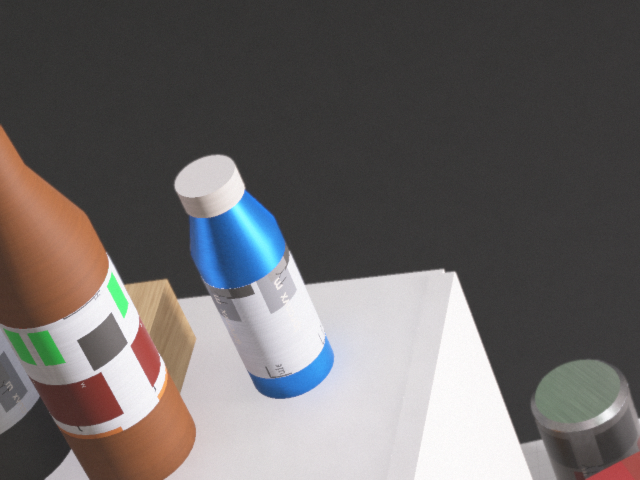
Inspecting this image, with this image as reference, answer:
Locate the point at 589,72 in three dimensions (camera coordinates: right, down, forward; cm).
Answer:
(41.9, -26.1, 294.6)

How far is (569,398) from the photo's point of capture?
1263mm

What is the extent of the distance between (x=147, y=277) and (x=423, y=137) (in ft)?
1.579

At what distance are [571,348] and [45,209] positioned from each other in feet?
5.653

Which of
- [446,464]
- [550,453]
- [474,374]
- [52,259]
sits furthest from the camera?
[550,453]

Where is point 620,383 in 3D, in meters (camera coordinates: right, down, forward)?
(0.200, 0.095, 1.258)

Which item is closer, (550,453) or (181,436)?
(181,436)

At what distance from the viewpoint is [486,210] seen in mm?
2772

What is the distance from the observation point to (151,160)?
315.2 centimetres

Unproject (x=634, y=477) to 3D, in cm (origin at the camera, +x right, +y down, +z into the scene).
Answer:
(18.2, 13.8, 109.8)

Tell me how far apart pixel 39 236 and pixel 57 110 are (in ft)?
8.394

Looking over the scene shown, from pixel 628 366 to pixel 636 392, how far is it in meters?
0.050

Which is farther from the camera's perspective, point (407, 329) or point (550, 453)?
point (550, 453)

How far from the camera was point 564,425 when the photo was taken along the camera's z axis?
49.11 inches

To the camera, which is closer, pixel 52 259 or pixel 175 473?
pixel 52 259

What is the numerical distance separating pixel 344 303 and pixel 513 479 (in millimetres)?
145

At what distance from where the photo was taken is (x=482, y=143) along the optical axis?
9.504ft

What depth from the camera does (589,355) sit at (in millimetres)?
2479

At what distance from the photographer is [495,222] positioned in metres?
2.745

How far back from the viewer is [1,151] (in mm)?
827

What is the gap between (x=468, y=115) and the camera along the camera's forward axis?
9.720ft

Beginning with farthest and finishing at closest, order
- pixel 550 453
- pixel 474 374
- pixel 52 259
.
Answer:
pixel 550 453 > pixel 474 374 > pixel 52 259

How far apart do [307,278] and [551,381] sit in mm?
1517
